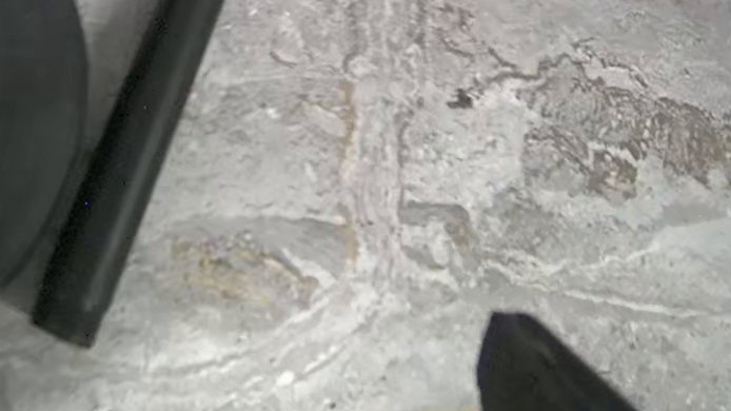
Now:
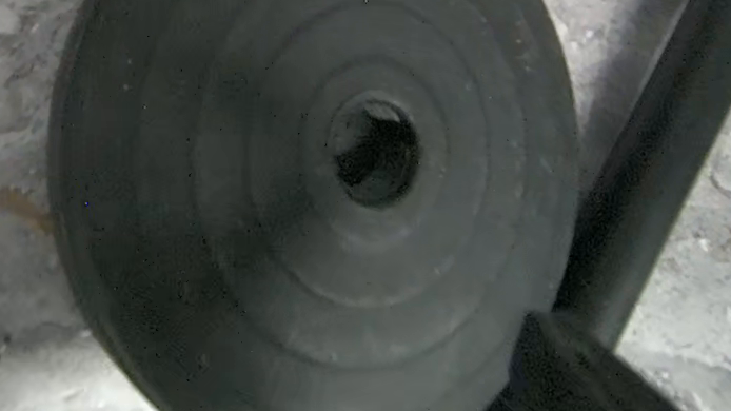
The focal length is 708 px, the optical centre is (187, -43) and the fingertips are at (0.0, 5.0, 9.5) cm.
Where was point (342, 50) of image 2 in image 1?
out of view
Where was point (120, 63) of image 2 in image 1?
out of view
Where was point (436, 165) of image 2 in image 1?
out of view
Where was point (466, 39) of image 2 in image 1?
out of view
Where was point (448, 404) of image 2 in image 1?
out of view
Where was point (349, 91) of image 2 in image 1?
out of view
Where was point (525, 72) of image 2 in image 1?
out of view
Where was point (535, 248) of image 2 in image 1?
[27, 127]
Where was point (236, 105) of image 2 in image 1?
out of view
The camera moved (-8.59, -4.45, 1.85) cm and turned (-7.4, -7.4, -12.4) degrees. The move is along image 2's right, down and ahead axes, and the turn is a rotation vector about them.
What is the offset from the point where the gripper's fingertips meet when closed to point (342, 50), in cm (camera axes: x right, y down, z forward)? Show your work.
Same point in image 1: out of view, so can't triangulate
Estimated depth ≈ 12.8 cm
Right of the camera = (x - centre x) * depth / focal length = (342 - 187) * 12.8 / 708 = 2.8 cm
Down from the camera = (y - centre y) * depth / focal length = (50 - (-43)) * 12.8 / 708 = 1.7 cm
From the fingertips = (right, down, depth) - fingertips = (2.8, 1.7, 12.8) - (0.0, 5.0, 9.5) = (2.8, -3.3, 3.3) cm
Between the fingers? no
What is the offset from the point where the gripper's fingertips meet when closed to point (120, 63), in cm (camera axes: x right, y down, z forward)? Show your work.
Same point in image 1: out of view, so can't triangulate
Estimated depth ≈ 12.0 cm
Right of the camera = (x - centre x) * depth / focal length = (120 - 187) * 12.0 / 708 = -1.1 cm
Down from the camera = (y - centre y) * depth / focal length = (63 - (-43)) * 12.0 / 708 = 1.8 cm
From the fingertips = (right, down, depth) - fingertips = (-1.1, 1.8, 12.0) - (0.0, 5.0, 9.5) = (-1.1, -3.2, 2.5) cm
Between the fingers? no
